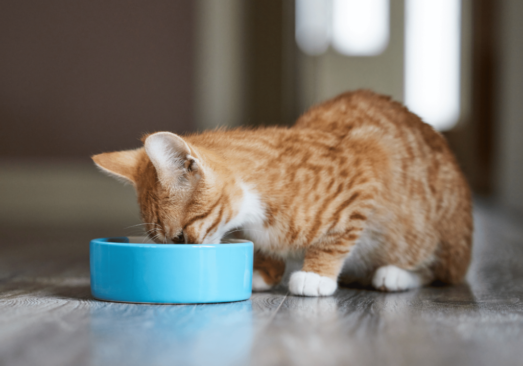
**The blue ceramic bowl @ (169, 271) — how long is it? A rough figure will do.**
approx. 12 centimeters

